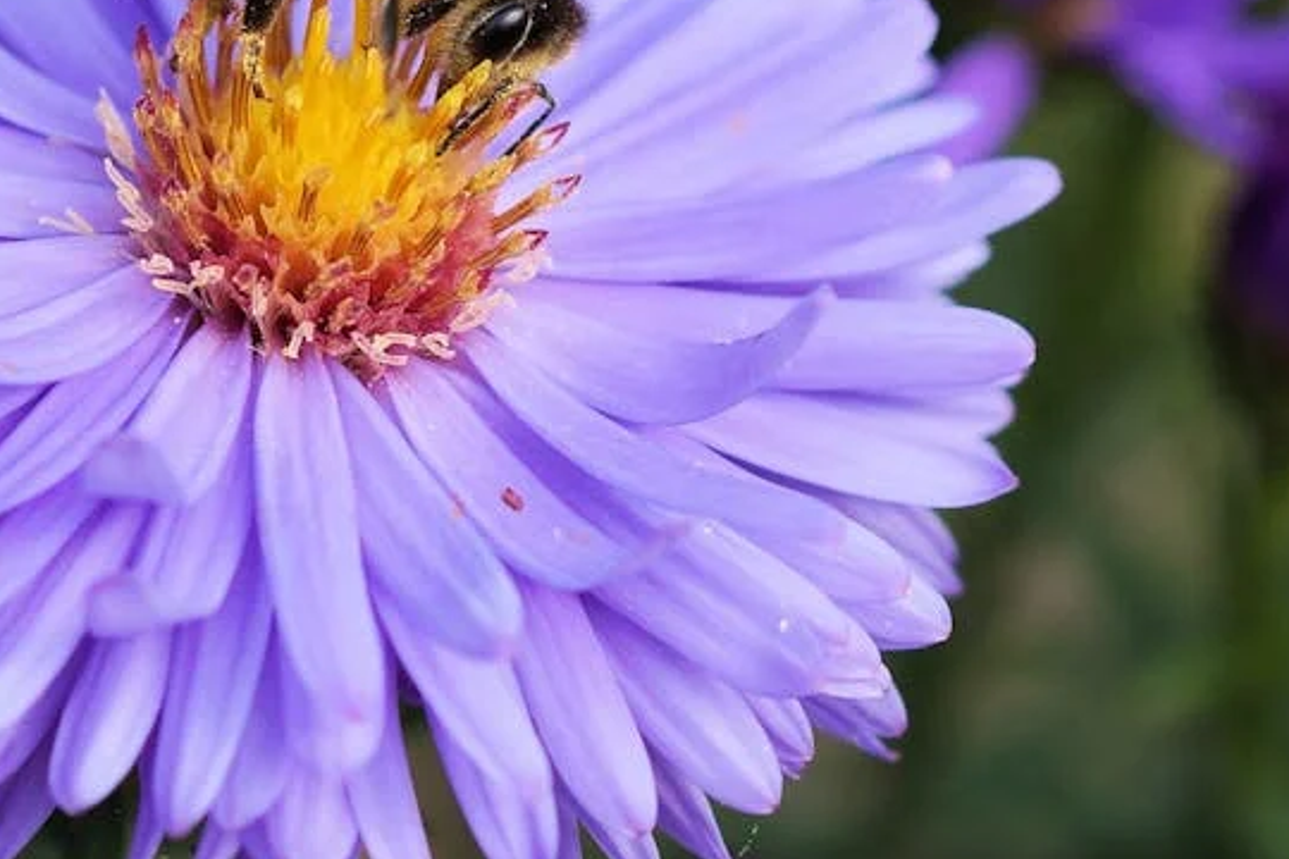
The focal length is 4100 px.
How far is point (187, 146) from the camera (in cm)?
11.5
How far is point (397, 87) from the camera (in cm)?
11.7
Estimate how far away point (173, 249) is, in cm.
11.3
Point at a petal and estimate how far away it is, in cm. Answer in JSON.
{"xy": [316, 542], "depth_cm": 10.3}
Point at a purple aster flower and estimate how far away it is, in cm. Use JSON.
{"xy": [301, 363], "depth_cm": 11.1}
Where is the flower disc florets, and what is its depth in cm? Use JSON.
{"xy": [325, 187], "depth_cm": 11.5}
